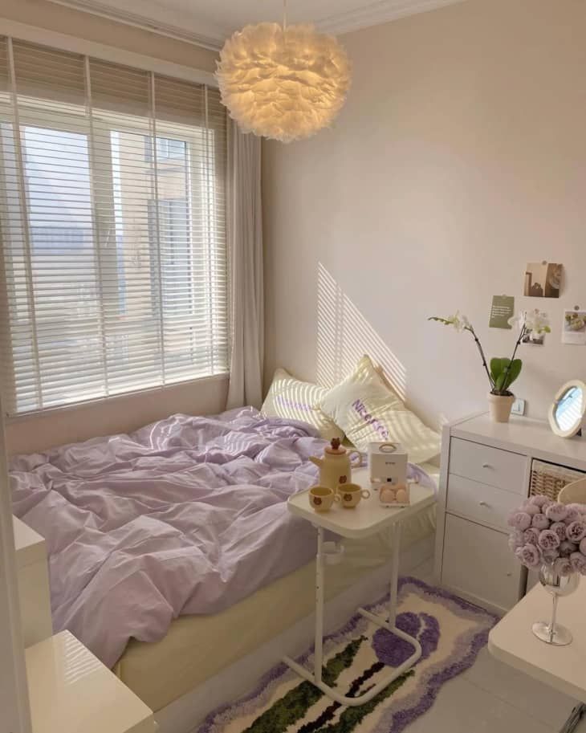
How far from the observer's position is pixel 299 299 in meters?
3.76

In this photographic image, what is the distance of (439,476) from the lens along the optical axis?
2.70 meters

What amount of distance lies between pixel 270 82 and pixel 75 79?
4.96 feet

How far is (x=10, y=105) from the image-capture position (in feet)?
8.99

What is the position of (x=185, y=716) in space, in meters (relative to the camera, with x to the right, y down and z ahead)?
(-0.34, 1.10, 1.85)

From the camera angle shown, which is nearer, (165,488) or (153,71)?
(165,488)

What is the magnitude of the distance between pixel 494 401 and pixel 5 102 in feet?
8.62

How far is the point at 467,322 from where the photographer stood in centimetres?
290

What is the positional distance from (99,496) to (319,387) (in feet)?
5.04

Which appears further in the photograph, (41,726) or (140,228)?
(140,228)

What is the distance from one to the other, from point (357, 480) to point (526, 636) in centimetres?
100

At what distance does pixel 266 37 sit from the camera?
1868 millimetres

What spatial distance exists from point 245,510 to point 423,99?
2176mm

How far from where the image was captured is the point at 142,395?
3.47 m

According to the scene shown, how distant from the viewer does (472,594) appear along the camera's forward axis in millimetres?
2574

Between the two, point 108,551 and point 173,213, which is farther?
point 173,213

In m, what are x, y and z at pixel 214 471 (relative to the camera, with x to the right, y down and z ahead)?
(-0.37, 0.49, 2.75)

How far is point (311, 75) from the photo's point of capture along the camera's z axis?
1913mm

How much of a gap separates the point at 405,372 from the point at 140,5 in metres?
2.35

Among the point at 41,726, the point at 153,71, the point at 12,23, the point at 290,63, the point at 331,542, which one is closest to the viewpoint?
the point at 41,726

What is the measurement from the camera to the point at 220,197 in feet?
12.0

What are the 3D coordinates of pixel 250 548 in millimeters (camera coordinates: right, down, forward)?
(-151, 652, 2107)

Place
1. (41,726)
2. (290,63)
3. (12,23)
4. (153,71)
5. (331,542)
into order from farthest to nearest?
(153,71)
(12,23)
(331,542)
(290,63)
(41,726)
